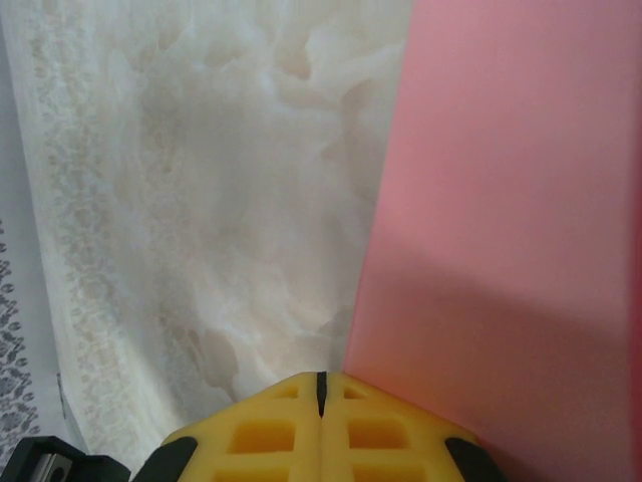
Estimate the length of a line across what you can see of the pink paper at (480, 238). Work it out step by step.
Real span ≈ 4.1 cm
Endpoints: (372, 236), (631, 241)
Span in pixels = sqrt((631 - 372)^2 + (241 - 236)^2) = 259 px
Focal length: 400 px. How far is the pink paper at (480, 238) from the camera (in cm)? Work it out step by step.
Distance from the camera = focal length * real span / span in pixels = 400 * 4.1 / 259 = 6.3 cm
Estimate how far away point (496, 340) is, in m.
0.061
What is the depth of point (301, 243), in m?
0.099
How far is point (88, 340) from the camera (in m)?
0.358
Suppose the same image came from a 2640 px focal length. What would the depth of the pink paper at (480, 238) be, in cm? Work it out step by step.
Distance from the camera = focal length * real span / span in pixels = 2640 * 4.1 / 259 = 41.8 cm
